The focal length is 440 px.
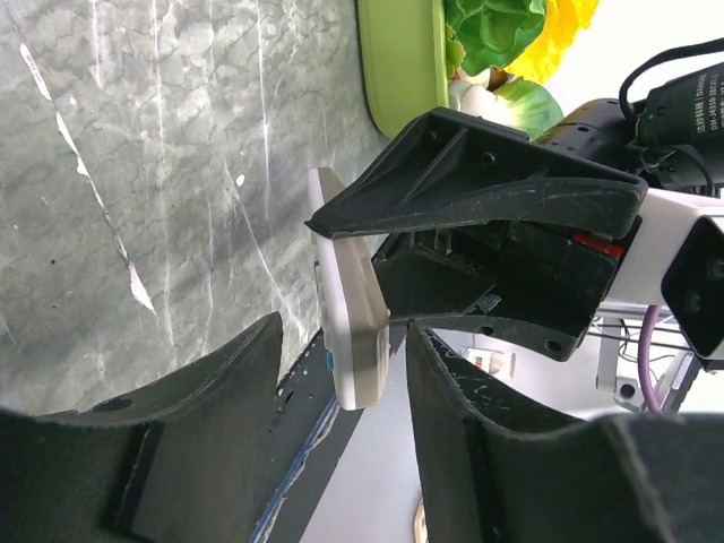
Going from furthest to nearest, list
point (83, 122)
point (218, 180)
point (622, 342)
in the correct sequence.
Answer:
point (622, 342) > point (218, 180) > point (83, 122)

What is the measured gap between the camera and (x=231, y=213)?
24.6 cm

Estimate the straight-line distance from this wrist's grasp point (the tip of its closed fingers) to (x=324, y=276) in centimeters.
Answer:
2.5

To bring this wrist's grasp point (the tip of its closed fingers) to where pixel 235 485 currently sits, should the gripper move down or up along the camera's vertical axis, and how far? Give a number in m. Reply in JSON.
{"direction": "down", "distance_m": 0.029}

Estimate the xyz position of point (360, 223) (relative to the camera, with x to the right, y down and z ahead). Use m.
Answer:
(0.000, -0.020, 0.174)

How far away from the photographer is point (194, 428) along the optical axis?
0.072m

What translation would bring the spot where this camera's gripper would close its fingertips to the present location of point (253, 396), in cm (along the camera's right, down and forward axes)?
(-2.1, 1.3, -3.9)

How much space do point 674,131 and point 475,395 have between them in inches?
8.02

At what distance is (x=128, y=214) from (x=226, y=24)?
0.396 ft

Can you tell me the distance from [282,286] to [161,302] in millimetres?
99

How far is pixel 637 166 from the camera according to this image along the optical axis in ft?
0.773

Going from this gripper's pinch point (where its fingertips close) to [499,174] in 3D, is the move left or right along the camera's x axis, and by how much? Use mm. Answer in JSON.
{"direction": "right", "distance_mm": 66}

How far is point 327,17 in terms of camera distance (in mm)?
328

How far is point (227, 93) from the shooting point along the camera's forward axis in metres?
0.238

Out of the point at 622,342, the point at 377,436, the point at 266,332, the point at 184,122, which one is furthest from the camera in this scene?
the point at 622,342

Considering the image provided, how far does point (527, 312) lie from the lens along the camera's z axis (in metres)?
0.214

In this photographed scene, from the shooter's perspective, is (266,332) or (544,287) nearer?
(266,332)

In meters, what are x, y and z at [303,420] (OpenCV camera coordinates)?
(-0.042, 0.108, 0.327)

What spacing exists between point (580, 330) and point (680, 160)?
98 millimetres

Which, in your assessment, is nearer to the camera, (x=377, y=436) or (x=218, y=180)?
(x=218, y=180)

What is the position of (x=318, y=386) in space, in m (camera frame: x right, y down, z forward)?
(-0.033, 0.087, 0.345)

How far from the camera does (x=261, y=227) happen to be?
271mm

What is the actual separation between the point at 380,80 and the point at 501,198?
0.246 meters

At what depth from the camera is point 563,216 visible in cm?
16.9

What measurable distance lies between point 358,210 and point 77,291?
113 millimetres

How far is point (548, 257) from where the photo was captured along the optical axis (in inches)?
8.04

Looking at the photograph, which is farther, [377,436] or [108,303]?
[377,436]
